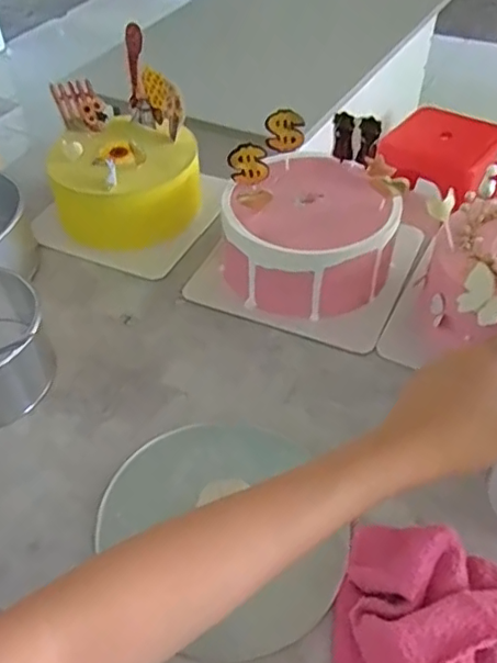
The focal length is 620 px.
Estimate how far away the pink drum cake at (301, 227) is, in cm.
64.4
